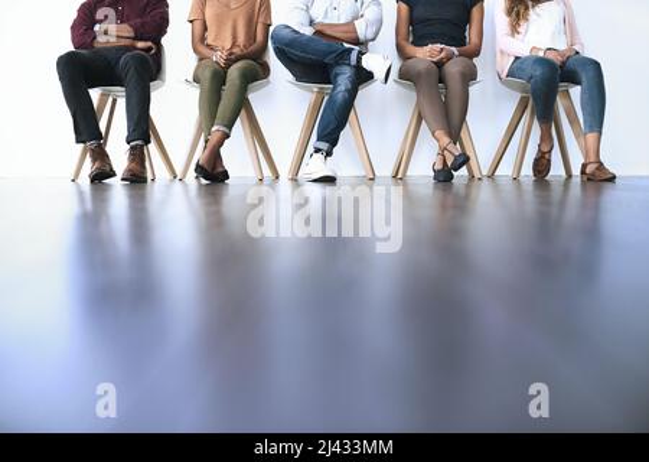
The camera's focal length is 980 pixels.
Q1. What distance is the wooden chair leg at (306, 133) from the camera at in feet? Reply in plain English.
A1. The z-distance from the camera to the wooden chair leg at (306, 133) is 15.9 feet.

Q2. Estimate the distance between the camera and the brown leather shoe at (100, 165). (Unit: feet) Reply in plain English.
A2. The brown leather shoe at (100, 165) is at a depth of 13.4 feet.

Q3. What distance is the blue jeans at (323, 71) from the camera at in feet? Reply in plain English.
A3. Along the camera's viewing axis, the blue jeans at (323, 71) are 15.4 feet out.

